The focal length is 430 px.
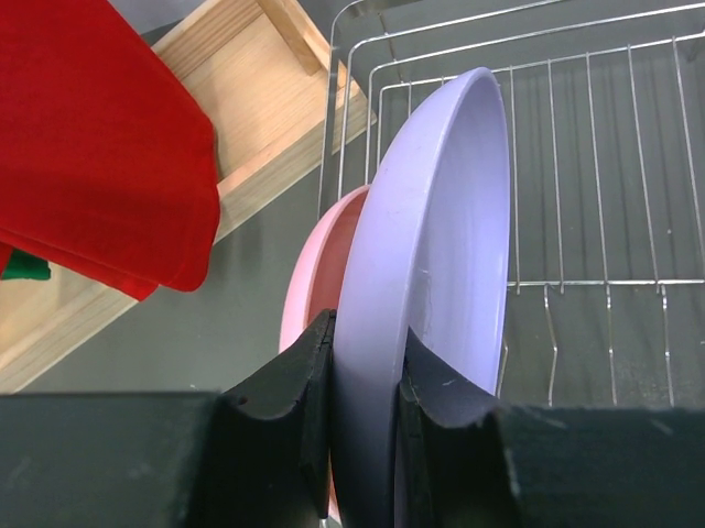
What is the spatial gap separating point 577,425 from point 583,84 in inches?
16.42

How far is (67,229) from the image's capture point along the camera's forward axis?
259 millimetres

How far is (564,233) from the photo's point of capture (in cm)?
34.8

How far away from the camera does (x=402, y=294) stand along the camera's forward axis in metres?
0.09

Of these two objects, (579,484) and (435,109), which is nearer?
(579,484)

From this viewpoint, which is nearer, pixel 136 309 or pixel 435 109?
pixel 435 109

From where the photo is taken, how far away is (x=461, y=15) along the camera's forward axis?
42.5cm

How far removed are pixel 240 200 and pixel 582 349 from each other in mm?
332

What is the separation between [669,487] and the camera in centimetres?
2.9

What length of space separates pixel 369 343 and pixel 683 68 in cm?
40.4

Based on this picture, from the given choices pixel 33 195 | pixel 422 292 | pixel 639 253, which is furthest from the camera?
pixel 639 253

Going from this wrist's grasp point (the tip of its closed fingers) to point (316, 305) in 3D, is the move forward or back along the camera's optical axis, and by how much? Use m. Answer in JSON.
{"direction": "forward", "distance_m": 0.034}

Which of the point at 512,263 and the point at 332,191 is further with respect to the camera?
the point at 332,191

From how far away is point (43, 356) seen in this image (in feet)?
1.59

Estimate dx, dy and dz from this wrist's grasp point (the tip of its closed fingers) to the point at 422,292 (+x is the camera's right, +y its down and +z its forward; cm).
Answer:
(2.7, -0.7, 4.0)

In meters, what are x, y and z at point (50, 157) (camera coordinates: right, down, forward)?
(-0.188, -0.065, 0.259)

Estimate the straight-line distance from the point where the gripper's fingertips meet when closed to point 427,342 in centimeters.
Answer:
6.4

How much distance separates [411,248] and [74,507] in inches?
2.86

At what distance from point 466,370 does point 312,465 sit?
17.6 cm

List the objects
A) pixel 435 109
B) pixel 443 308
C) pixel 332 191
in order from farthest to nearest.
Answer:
pixel 332 191 > pixel 443 308 > pixel 435 109

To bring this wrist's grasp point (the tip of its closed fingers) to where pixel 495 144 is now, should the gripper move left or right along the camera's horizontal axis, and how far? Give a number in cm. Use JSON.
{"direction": "right", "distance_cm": 6.3}

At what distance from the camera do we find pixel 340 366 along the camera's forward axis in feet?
0.31

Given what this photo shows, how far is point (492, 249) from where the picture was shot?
23.9 centimetres

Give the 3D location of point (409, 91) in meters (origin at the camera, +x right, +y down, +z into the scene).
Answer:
(0.050, -0.171, 0.424)

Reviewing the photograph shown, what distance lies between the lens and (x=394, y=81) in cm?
43.3

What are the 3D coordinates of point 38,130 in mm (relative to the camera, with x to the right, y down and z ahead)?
(-201, -84, 266)

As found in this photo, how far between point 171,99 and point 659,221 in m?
0.45
